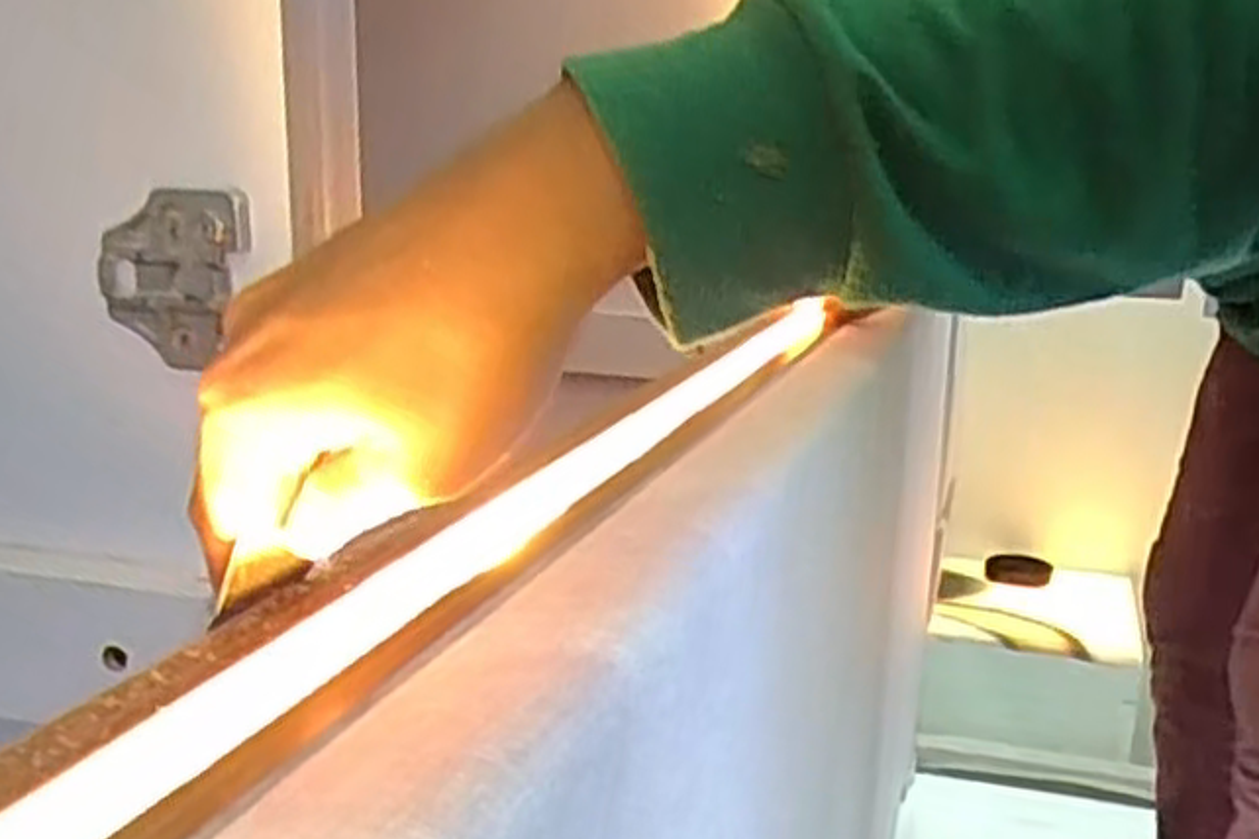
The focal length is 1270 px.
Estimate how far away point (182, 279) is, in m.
0.380
